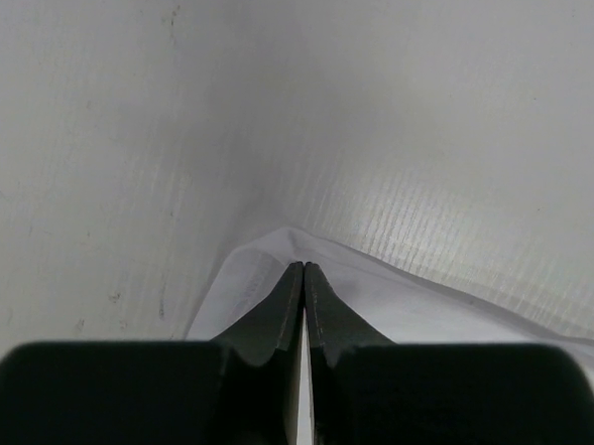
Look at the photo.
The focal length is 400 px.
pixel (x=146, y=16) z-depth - 14.4 cm
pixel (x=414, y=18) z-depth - 14.2 cm
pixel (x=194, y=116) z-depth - 15.2 cm
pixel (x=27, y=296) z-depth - 17.0 cm
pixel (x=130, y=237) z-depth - 16.3 cm
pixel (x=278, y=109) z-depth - 15.1 cm
